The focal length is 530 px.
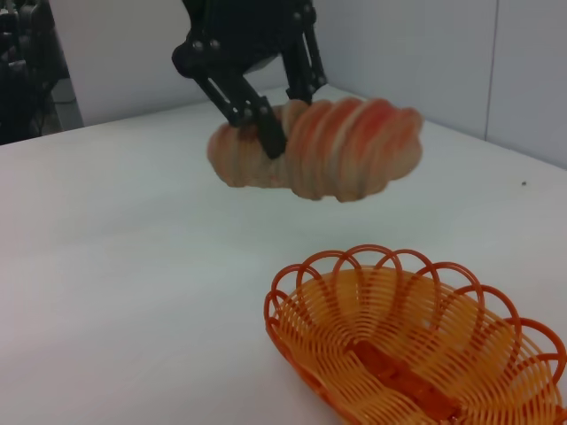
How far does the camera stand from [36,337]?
381 millimetres

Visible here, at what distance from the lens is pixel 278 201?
1.794 ft

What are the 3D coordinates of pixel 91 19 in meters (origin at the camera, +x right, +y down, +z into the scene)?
(-0.300, -0.296, 0.822)

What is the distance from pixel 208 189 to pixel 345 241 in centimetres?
19.7

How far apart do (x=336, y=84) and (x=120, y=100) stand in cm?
36.5

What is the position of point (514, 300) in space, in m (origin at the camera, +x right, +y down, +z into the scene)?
(0.153, 0.059, 0.368)

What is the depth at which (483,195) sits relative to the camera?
0.52 meters

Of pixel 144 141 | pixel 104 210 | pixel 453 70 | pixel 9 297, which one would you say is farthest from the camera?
pixel 144 141

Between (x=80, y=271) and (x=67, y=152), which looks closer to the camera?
(x=80, y=271)

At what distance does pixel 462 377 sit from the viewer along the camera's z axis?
30.2 centimetres

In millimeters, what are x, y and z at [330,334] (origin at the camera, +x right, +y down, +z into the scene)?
(27, 77, 343)

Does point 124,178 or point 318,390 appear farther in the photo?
point 124,178

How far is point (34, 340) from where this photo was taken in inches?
14.94

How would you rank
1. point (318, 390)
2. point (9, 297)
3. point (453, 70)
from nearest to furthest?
point (318, 390), point (9, 297), point (453, 70)

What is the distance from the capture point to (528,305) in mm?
360

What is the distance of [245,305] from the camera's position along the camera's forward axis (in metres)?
0.39

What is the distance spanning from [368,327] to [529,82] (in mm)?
368

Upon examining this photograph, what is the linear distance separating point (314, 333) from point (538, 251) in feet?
0.65

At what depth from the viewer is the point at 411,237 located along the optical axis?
0.46 m

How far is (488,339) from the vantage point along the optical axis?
0.31 meters

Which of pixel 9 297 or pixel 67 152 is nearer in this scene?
pixel 9 297

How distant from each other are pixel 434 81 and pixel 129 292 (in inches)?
19.09

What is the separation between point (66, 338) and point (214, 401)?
132mm
